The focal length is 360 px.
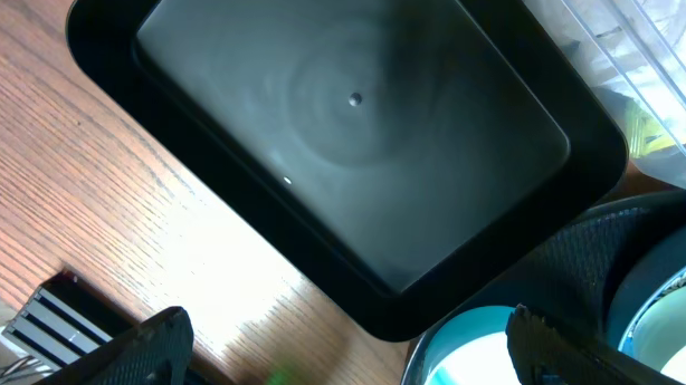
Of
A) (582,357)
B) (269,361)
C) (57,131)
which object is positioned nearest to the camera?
(582,357)

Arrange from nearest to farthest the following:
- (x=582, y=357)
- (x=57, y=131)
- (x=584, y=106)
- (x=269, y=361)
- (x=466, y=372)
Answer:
(x=582, y=357) < (x=584, y=106) < (x=466, y=372) < (x=57, y=131) < (x=269, y=361)

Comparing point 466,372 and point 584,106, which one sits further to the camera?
point 466,372

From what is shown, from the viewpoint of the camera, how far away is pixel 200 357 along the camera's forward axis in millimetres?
294

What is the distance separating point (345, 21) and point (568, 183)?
0.174 meters

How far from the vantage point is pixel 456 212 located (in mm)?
249

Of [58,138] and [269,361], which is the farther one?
[269,361]

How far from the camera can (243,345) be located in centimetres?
28.9

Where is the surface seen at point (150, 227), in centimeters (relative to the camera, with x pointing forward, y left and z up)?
(26.5, 14.0, -2.5)

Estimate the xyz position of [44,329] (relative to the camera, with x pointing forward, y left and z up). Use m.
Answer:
(0.261, 0.214, -0.099)

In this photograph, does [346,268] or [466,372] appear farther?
[346,268]

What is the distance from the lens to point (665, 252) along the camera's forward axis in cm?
22.1

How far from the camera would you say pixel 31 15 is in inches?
9.03

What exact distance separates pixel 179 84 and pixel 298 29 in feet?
0.279

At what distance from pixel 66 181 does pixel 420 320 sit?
265 mm

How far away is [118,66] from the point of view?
0.226 m

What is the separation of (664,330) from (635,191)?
0.301ft

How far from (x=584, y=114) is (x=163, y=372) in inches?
9.27

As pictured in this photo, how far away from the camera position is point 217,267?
0.271 m

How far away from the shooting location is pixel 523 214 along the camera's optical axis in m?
0.241

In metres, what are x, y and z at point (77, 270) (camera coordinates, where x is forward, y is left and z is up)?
(0.278, 0.203, -0.060)

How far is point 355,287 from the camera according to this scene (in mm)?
259

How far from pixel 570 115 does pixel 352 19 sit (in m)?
0.145
